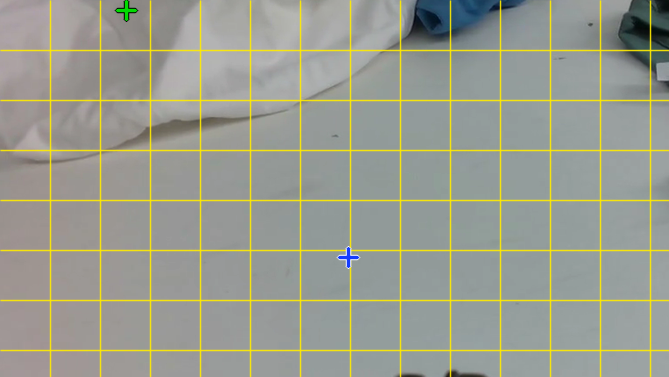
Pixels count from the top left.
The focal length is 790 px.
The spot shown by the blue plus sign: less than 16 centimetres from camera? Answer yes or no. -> No.
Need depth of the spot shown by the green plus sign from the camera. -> ~48.8 centimetres.
